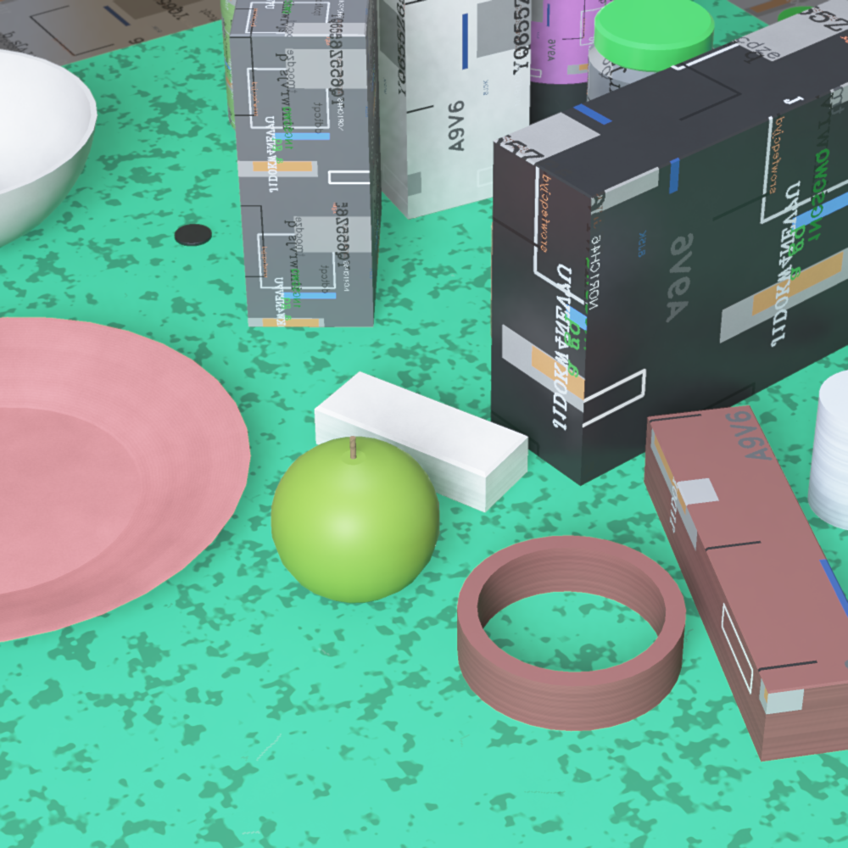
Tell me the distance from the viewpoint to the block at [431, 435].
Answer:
102.4cm
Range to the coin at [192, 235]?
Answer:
120.0cm
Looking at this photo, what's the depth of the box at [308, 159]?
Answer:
107.7cm
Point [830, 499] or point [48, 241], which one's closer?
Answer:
Point [830, 499]
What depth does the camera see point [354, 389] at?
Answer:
105.3cm
